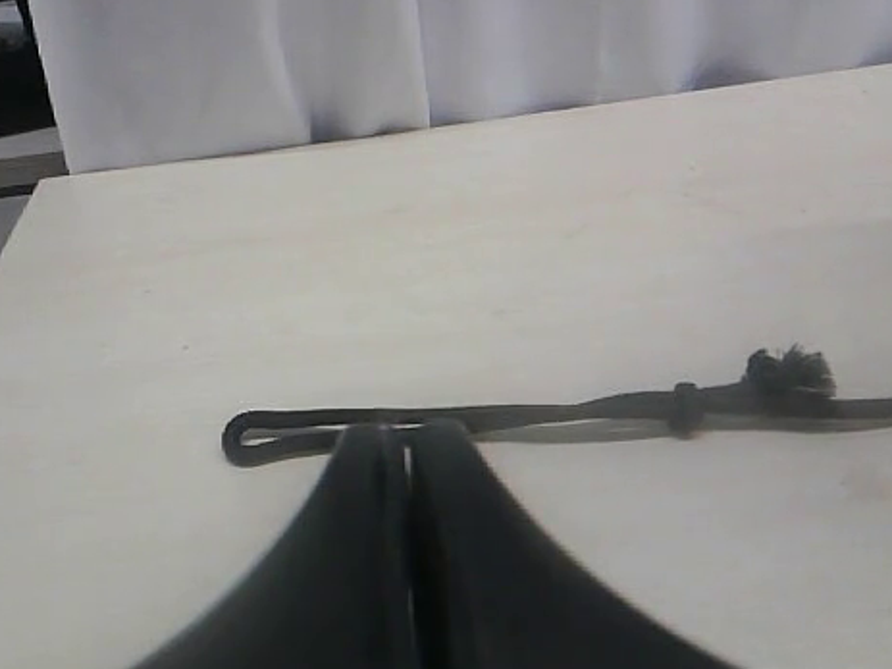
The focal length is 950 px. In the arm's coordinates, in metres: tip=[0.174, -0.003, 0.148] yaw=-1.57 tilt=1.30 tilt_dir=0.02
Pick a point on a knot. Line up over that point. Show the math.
Knot: at (684, 407)
Spot straight below the gripper: below the image
Offset right in the image ≈ 0.106 m
Offset up in the image ≈ 0.213 m
Image right, in the arm's axes = (cos(yaw), sin(yaw)) = (cos(-1.57), sin(-1.57)) = (0.001, -1.000)
Image up, in the arm's axes = (-sin(yaw), cos(yaw)) = (1.000, 0.001)
Move = offset right · image right + offset up · image up = 0.106 · (0.001, -1.000) + 0.213 · (1.000, 0.001) = (0.213, -0.106) m
Goal = tip + move = (0.174, -0.003) + (0.213, -0.106) = (0.387, -0.109) m
Distance to move = √(0.213² + (-0.106)²) = 0.238 m
Lined up to begin with (within 0.02 m)? 0.238 ≥ 0.02, so no
